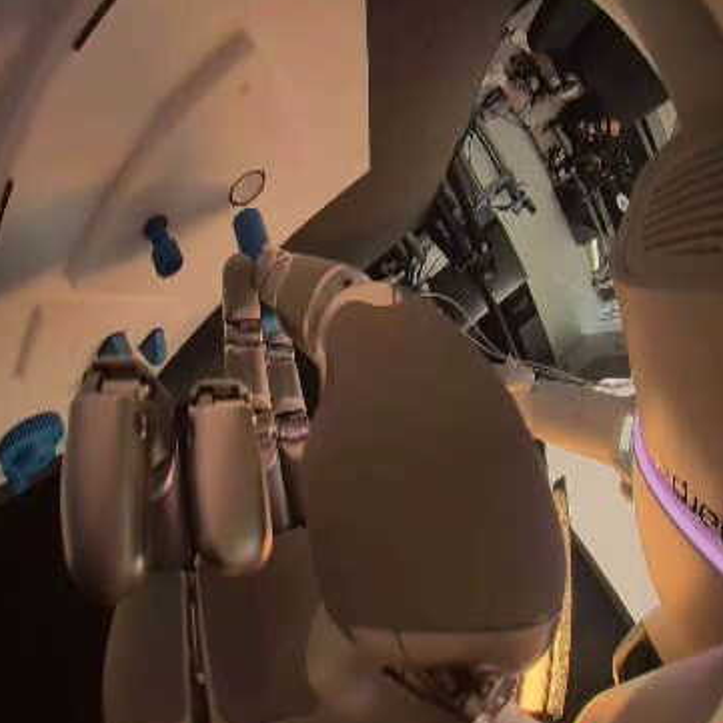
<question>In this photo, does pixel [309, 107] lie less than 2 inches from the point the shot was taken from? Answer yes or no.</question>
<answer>no</answer>
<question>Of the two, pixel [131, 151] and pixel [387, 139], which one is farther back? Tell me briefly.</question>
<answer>Pixel [387, 139] sits farther back.</answer>
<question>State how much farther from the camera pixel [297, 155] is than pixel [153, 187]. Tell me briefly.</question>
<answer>Roughly 2.3 inches.</answer>
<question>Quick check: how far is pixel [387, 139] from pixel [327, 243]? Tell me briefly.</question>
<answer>Roughly 5.4 inches in a straight line.</answer>
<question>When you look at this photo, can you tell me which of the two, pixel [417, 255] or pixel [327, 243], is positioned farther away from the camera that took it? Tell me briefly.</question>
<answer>The farther one is pixel [417, 255].</answer>
